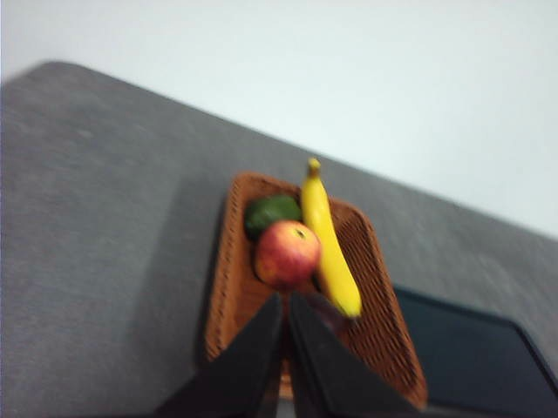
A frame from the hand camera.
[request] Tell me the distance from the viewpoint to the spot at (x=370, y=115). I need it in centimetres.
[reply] 76.5
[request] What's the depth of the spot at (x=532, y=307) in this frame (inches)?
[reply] 26.0
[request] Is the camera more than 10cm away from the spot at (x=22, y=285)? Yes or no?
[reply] yes
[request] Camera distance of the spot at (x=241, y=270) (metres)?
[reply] 0.429
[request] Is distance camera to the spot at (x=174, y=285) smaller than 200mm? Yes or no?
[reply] no
